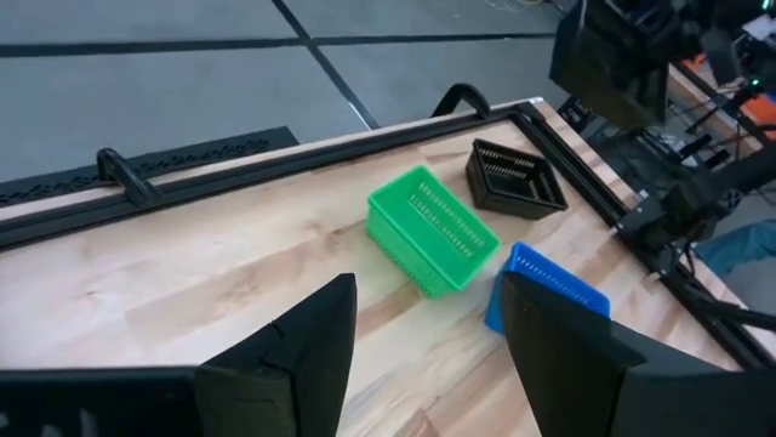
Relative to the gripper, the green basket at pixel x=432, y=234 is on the right.
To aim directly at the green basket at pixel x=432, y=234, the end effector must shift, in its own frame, down.
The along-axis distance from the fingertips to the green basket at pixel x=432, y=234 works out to 42 cm.
